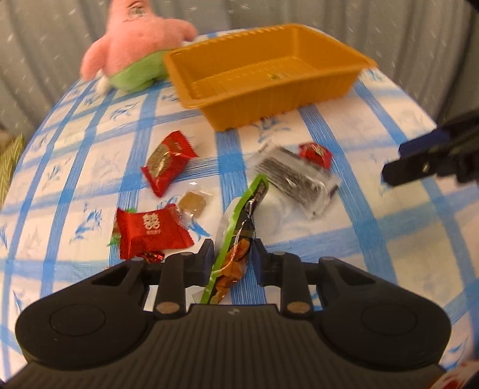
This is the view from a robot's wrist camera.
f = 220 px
(1) What's the z-distance of the pink starfish plush from the camera? Tell me briefly.
Solution: I'd say 29.5 cm.
(2) Give me a length estimate for the small red snack seen at (173, 153). Tell me briefly.
Solution: Estimated 6.1 cm.
(3) Which of the green-edged snack packet seen at (233, 241) and the orange tray is the camera farther from? Tell me briefly.
Solution: The orange tray is more distant.
